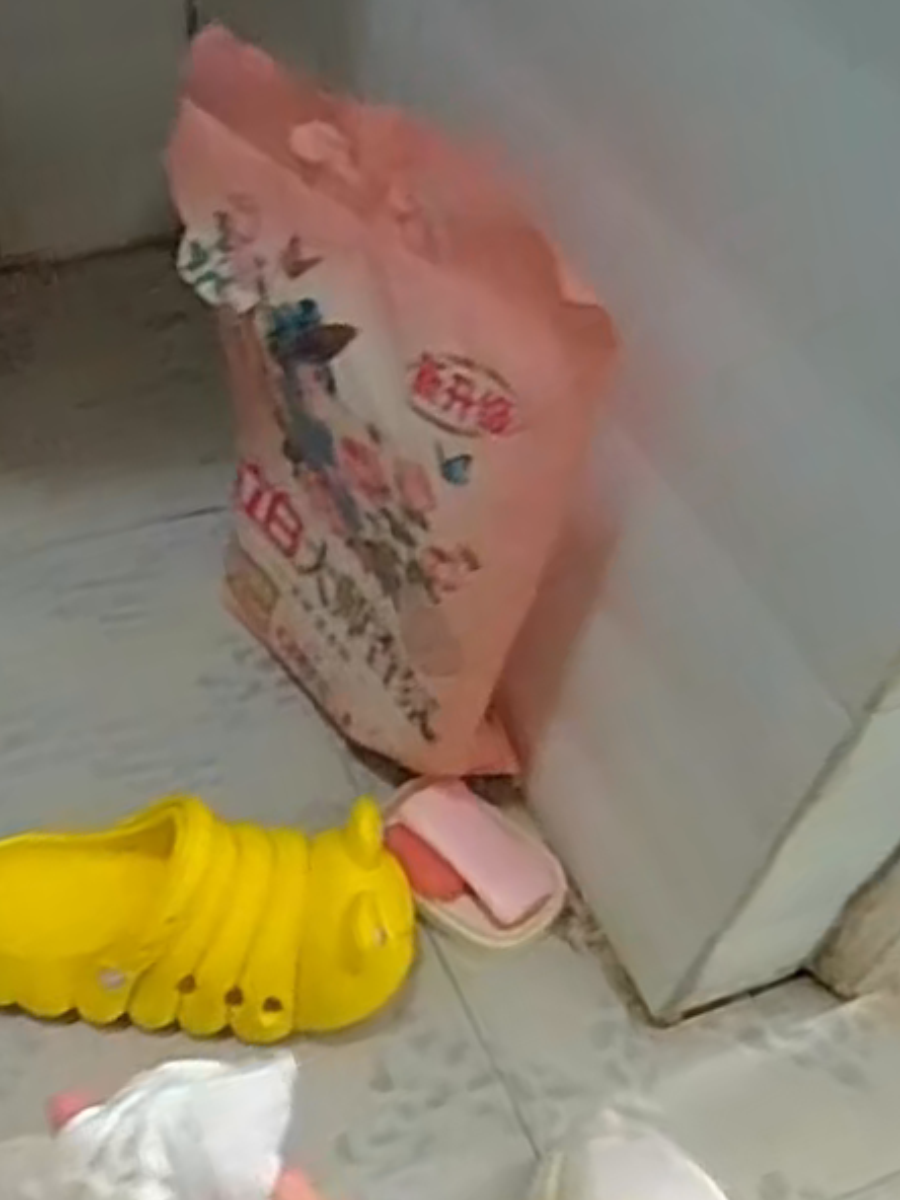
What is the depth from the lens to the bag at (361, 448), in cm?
75.4
